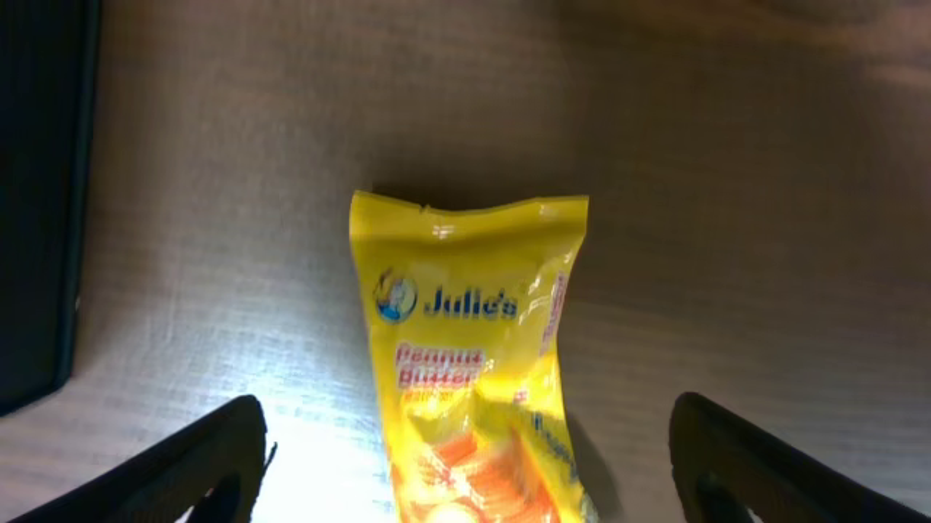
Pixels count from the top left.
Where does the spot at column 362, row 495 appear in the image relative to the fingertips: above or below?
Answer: Below.
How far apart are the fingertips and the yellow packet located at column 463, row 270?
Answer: Approx. 42 millimetres.
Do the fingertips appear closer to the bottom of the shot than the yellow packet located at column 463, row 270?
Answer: Yes.
